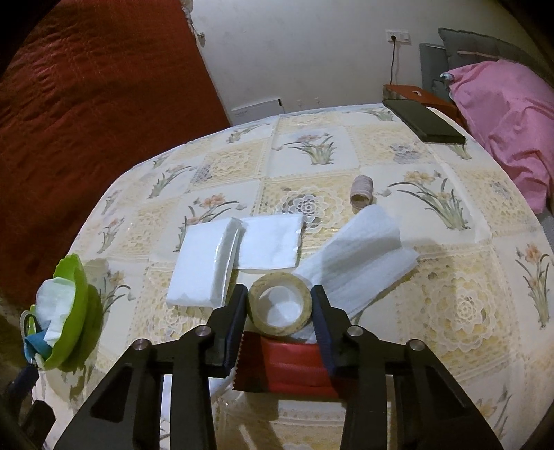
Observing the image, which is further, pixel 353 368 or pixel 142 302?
pixel 142 302

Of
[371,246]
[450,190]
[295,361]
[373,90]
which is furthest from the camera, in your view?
[373,90]

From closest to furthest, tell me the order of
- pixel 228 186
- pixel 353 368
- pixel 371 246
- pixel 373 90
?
pixel 353 368
pixel 371 246
pixel 228 186
pixel 373 90

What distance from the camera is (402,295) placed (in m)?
0.11

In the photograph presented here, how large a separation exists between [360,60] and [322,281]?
159.5cm

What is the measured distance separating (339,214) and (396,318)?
0.303 feet

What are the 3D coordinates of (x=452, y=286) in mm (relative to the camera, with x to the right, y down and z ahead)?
(116, 34, 103)

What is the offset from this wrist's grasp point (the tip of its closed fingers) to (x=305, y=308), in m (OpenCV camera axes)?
(0.014, 0.005, -0.016)

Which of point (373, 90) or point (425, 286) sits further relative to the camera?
point (373, 90)

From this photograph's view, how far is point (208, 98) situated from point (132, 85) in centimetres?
71.3

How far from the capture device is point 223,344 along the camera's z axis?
7.2cm

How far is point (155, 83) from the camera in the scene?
74.6 centimetres

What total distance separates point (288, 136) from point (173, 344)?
277mm

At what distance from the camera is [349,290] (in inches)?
4.87

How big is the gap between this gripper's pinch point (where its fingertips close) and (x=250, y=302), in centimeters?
2.2

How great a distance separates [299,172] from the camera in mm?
214

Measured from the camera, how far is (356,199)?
0.16m

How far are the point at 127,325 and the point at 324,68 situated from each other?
1.64m

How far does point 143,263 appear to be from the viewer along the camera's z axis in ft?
0.63

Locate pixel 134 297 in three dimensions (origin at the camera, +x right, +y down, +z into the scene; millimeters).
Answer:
(-141, 61, 169)

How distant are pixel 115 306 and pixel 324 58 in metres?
1.64

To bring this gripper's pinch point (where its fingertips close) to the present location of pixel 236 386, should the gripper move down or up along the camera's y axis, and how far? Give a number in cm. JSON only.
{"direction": "down", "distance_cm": 4.7}

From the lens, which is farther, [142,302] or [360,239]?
[142,302]

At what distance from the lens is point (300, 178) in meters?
0.21

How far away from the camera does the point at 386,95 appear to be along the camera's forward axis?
3.529ft

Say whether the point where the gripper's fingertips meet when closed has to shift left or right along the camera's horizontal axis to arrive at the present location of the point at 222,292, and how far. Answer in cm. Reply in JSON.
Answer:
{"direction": "left", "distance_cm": 3.8}

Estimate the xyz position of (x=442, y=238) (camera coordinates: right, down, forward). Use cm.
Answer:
(12.4, 0.3, 12.5)
